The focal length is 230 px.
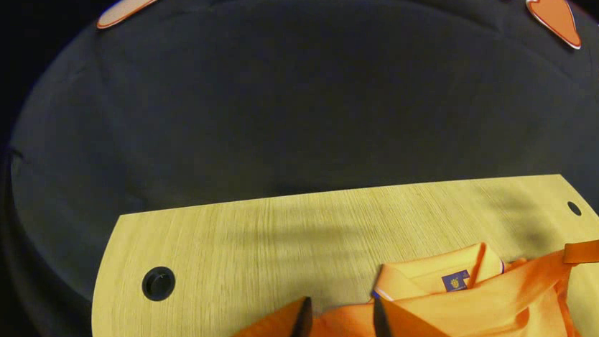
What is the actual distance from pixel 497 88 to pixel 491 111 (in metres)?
0.044

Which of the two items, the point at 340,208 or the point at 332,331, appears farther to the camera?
the point at 340,208

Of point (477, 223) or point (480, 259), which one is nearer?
point (480, 259)

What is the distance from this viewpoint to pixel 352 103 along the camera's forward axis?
22.6 cm

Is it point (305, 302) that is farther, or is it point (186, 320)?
point (186, 320)

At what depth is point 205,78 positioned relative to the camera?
0.191 m

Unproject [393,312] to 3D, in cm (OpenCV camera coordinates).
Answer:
(4.9, 8.8, 9.4)

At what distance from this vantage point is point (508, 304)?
14.0 centimetres

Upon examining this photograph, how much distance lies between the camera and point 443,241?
25.2cm

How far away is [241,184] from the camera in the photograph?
0.299 m

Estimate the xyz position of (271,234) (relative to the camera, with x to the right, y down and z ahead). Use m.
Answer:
(-0.039, 0.098, 0.293)

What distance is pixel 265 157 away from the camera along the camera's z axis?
270 mm

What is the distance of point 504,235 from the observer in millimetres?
236

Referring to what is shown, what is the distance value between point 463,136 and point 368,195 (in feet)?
0.579

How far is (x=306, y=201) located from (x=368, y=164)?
11.0cm

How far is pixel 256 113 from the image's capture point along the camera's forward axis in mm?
227

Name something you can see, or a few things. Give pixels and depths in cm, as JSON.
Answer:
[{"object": "collar", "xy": [437, 277], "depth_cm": 20.8}, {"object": "wooden table", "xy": [228, 254], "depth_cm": 27.4}]

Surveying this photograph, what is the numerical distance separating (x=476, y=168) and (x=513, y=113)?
0.137 meters
